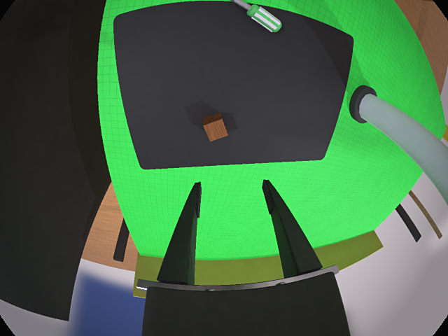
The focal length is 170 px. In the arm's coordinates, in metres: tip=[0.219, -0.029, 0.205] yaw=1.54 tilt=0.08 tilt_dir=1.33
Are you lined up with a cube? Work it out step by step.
Cube: pixel (215, 127)
Going straight down, the gripper lands at: (218, 124)
Error right in the picture ~ -0.006 m
Error up in the picture ~ -0.004 m
Picture right, in the arm's axes = (cos(yaw), sin(yaw)) = (cos(1.54), sin(1.54)) = (0.031, 1.000)
Picture up, in the arm's axes = (-sin(yaw), cos(yaw)) = (-1.000, 0.031)
Move = error right * picture right + error up * picture up = -0.006 * (0.031, 1.000) + (-0.004) * (-1.000, 0.031) = (0.004, -0.006) m
Target = tip + move = (0.219, -0.029) + (0.004, -0.006) = (0.223, -0.035) m
Distance to move = sqrt(0.004**2 + (-0.006)**2) = 0.007 m
Lined up (within 0.02 m)? 0.007 < 0.02, so yes
